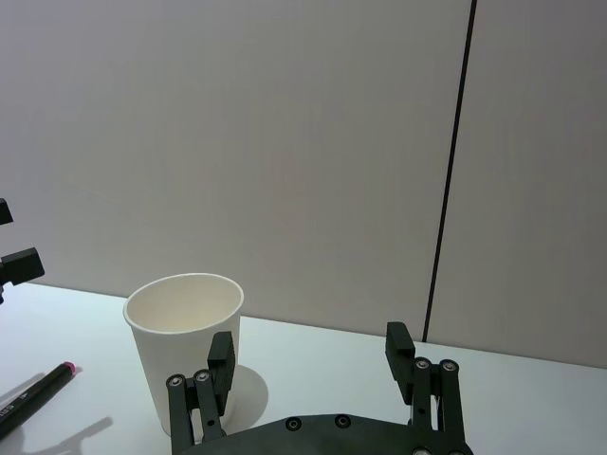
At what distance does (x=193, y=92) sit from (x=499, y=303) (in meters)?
0.384

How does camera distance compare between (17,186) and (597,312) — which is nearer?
(597,312)

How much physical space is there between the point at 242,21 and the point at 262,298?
0.300 metres

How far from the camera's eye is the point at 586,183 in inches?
12.63

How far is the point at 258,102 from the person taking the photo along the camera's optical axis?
37.4 cm

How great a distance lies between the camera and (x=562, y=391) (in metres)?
0.347

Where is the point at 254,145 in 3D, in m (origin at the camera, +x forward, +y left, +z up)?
(0.391, 0.048, 0.086)

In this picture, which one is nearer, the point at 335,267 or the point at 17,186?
the point at 335,267

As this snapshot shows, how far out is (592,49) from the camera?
0.941 feet

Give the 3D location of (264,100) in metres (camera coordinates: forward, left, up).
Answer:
(0.371, 0.036, 0.127)

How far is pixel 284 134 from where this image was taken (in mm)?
378

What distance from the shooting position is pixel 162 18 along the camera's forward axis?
14.50 inches

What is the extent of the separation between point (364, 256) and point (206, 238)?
189 millimetres

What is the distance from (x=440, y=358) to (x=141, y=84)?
1.418ft

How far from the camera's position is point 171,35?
372 mm

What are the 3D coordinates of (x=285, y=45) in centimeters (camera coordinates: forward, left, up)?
(34.7, 1.3, 17.0)

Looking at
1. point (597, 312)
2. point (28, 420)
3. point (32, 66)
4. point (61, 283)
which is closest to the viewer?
point (28, 420)

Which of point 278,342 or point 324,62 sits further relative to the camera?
point 278,342

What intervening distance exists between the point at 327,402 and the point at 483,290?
0.192 meters

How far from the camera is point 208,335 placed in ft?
0.872

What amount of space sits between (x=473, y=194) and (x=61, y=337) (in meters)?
0.473

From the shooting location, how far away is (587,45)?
0.287 metres

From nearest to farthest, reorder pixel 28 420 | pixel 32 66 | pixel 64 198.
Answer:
pixel 28 420, pixel 32 66, pixel 64 198
